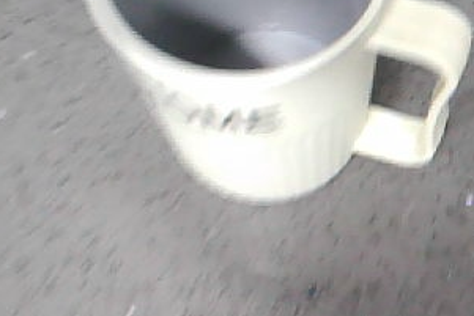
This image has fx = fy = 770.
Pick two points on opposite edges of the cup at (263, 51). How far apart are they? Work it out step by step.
True size ~ 10.0 cm
Edge pixels: (115, 51), (468, 51)
Size in pixels = 468 - 115 = 353 px
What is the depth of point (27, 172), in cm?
30.4
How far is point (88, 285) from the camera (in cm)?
29.0
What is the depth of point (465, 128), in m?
0.301
